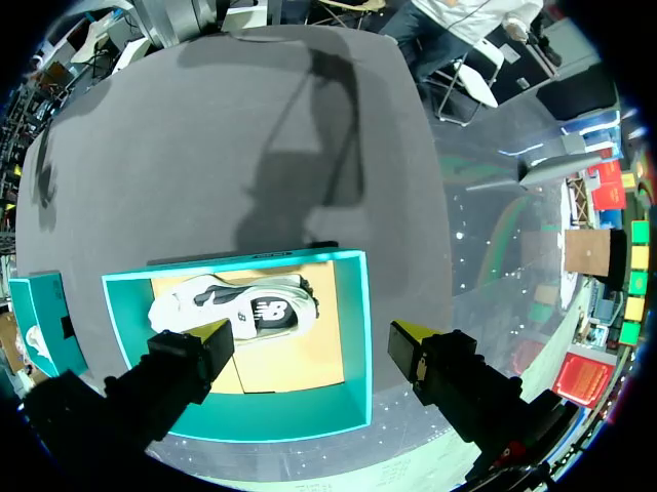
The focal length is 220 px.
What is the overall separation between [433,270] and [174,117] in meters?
0.661

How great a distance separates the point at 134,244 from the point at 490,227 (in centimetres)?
214.2

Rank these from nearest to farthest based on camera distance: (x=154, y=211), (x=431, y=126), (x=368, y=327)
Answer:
1. (x=368, y=327)
2. (x=154, y=211)
3. (x=431, y=126)

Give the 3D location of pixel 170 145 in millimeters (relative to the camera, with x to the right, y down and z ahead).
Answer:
(-303, -202, 328)

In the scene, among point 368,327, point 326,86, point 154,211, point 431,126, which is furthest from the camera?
point 431,126

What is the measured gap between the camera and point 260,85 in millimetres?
357

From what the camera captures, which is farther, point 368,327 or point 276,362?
point 276,362

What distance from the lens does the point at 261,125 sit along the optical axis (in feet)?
1.187

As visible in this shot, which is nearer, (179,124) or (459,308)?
(179,124)

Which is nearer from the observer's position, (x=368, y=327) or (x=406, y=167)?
(x=368, y=327)

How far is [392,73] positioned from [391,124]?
0.600 feet

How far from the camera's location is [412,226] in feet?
1.381

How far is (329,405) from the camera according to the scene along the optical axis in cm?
32.4

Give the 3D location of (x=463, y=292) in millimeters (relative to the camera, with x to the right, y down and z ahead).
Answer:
(1101, 368, 1391)

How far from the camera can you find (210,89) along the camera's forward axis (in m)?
0.336

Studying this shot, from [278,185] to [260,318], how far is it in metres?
0.228

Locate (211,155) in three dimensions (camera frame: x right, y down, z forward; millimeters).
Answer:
(-204, -169, 346)

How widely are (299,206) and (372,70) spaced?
0.404 m

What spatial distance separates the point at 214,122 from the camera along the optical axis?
1.128 feet

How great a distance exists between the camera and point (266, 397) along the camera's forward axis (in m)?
0.348

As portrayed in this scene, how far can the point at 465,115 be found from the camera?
4.493 feet

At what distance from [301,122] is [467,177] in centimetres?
158.6

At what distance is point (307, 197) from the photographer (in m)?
0.381
